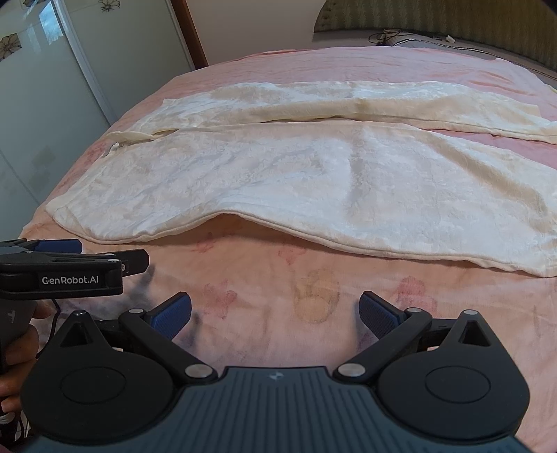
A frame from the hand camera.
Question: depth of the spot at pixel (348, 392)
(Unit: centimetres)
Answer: 5.0

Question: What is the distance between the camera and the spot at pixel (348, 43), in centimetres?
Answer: 112.4

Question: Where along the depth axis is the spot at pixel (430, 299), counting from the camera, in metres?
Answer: 0.143

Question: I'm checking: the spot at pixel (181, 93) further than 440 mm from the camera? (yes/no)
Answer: Yes.

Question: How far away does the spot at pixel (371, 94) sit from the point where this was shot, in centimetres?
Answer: 30.1

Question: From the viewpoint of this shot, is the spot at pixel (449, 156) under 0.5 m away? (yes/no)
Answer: Yes.

